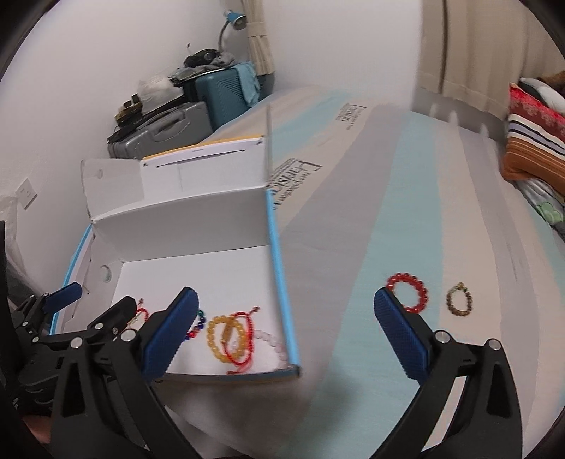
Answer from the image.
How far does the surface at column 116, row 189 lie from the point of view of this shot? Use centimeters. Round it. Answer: Close to 36 centimeters.
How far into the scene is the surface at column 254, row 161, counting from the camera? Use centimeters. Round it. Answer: The camera is 50 centimeters from the surface at column 254, row 161.
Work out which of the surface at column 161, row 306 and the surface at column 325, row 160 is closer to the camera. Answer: I'd say the surface at column 161, row 306.
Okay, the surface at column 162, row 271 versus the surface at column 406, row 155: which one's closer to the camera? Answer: The closer one is the surface at column 162, row 271.
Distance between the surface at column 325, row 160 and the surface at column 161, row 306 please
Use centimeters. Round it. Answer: About 53 centimeters apart.
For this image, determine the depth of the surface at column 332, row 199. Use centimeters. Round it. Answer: Roughly 46 centimeters.
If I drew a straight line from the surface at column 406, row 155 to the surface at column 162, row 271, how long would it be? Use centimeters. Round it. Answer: About 73 centimeters.
